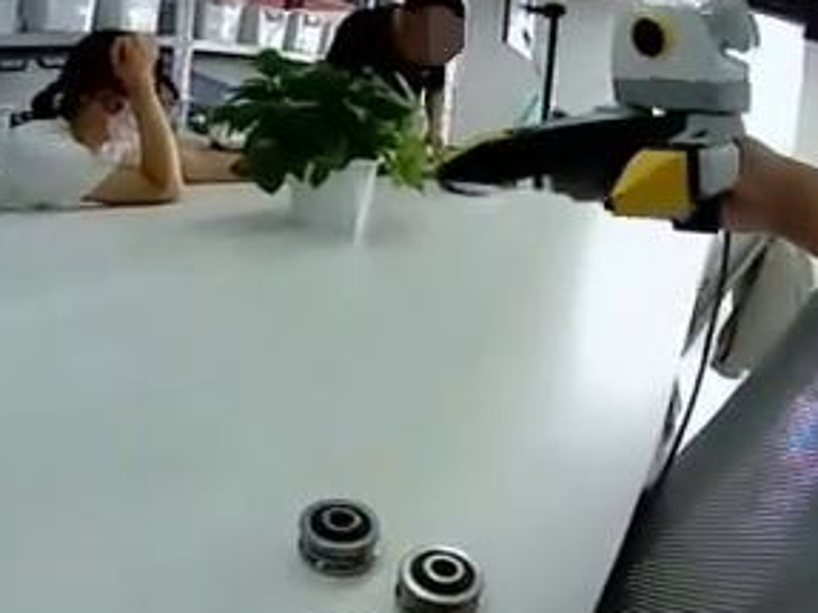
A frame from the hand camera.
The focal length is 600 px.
Wider than 2 cm? I mean one of the wheels. Yep
How far away does the plant sit from the point where this was shot in cm? No need to be exact. 88 cm
